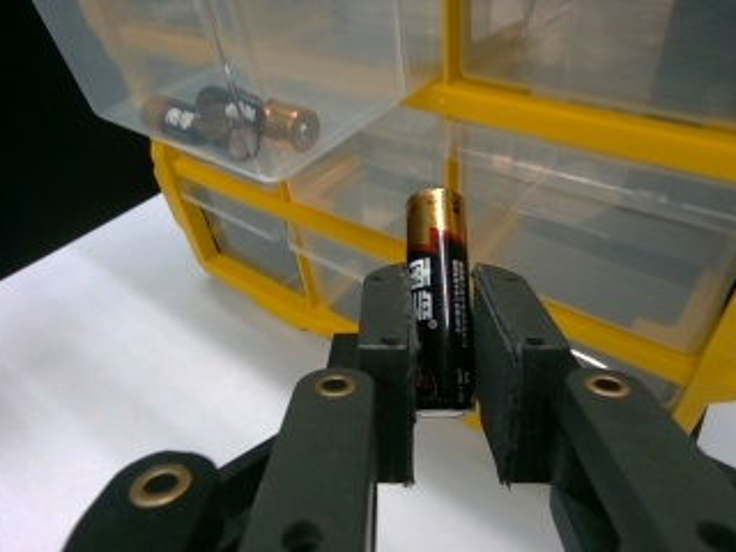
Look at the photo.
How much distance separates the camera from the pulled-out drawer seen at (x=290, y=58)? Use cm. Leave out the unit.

14.1

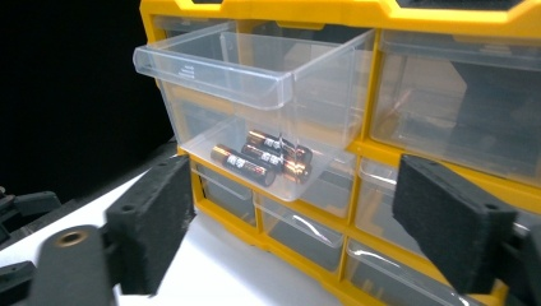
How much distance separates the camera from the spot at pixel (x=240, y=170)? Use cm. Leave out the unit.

18.0

